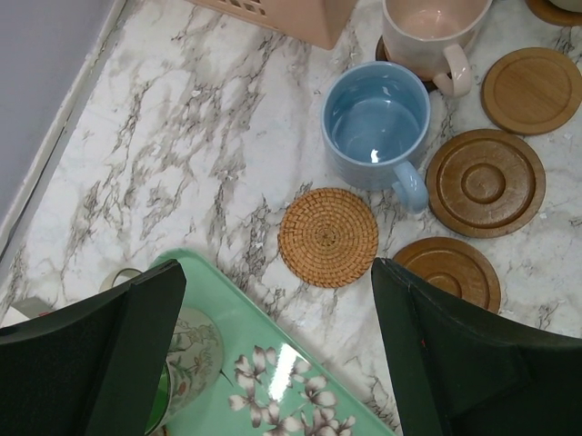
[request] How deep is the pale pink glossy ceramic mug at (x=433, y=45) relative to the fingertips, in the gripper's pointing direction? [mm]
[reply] around 220 mm
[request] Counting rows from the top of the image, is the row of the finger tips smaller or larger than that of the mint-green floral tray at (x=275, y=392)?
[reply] smaller
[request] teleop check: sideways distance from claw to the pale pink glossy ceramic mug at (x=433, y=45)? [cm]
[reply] 12.5 cm right
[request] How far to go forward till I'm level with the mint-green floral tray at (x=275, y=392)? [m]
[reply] around 0.023 m
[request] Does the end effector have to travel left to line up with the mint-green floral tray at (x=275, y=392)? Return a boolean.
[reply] true
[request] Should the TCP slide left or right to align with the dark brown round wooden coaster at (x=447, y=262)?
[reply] right
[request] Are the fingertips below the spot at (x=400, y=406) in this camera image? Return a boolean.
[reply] false
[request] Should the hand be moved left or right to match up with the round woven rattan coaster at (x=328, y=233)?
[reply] right
